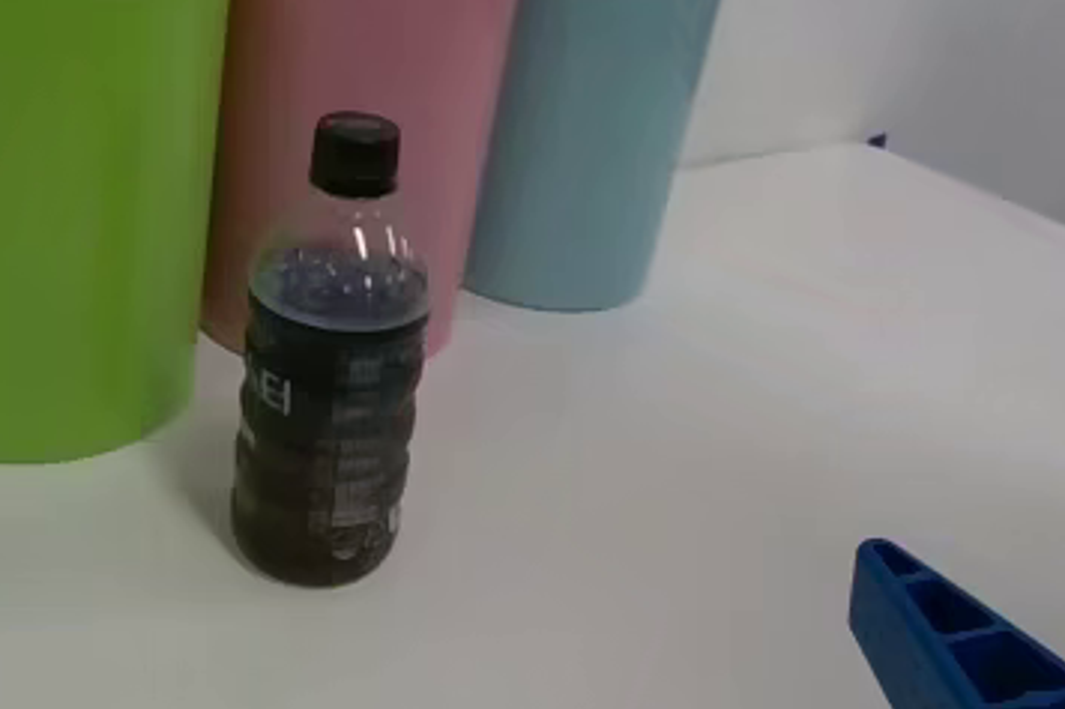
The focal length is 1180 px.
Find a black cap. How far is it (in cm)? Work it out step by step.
Pixel: (345, 151)
Edges: (312, 151), (396, 158)
Apparent size = √((396 − 312)² + (158 − 151)²) = 84 px
Actual size ≈ 2.9 cm
Distance from the camera = focal length × actual size / apparent size = 1180 × 2.9 / 84 = 40.7 cm
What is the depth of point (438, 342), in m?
0.64
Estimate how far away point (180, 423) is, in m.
0.56
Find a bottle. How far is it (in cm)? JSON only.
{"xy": [336, 318], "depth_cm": 41.1}
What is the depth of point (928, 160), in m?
1.17
